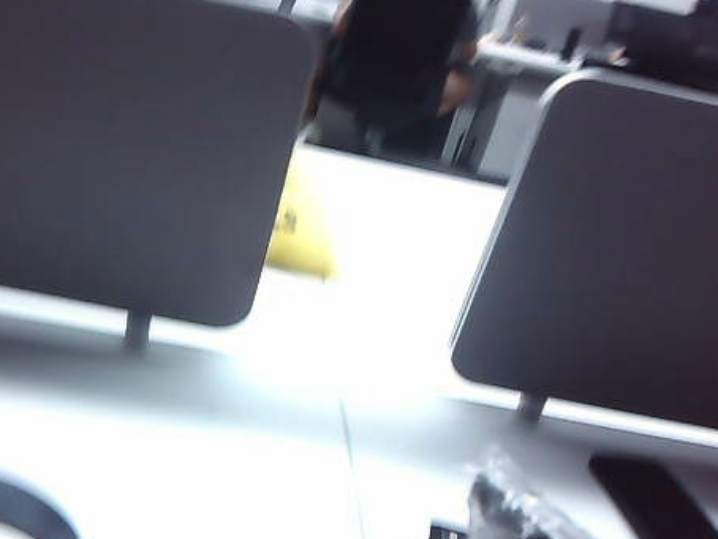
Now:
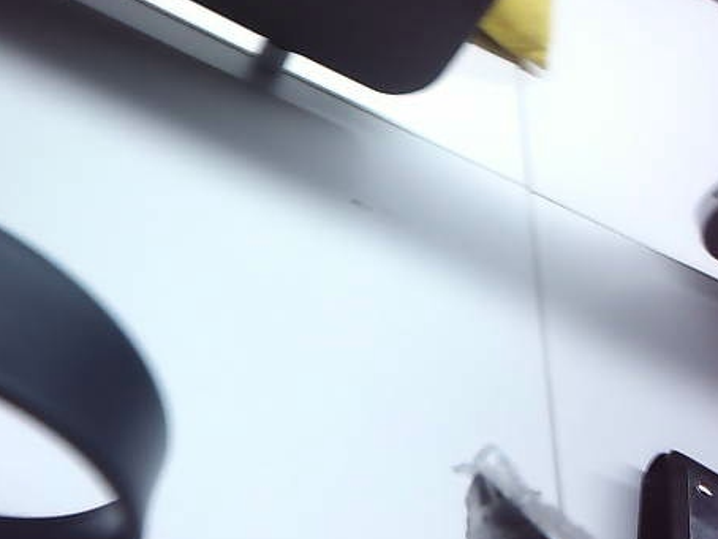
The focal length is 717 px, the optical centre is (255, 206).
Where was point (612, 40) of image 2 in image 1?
[392, 239]
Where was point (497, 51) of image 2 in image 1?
[299, 272]
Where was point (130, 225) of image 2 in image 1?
[57, 466]
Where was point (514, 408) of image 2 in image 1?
[331, 516]
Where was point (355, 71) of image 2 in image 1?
[196, 318]
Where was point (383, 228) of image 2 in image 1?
[230, 422]
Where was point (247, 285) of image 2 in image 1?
[141, 484]
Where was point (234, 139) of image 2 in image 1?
[119, 390]
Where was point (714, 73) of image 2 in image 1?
[474, 241]
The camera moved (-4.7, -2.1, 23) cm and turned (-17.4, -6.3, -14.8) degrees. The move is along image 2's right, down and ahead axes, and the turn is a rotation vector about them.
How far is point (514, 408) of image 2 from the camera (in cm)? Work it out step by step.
Same point in image 1: (331, 516)
Lens distortion: small
Corrected for the turn = (331, 516) rotated by (17.4, 6.3, 14.8) degrees = (352, 303)
Shift in x = 352 − 514 = -162 px
Pixels from centre = 352 − 255 = 97 px
Depth = (focal length × move right − pixels from centre × move ahead) / shift = (717 × (-4.7) − 97 × 23) / (-162) = (-3369.9 − 2231) / (-162) = -5600.9 / (-162) = 34.6 cm
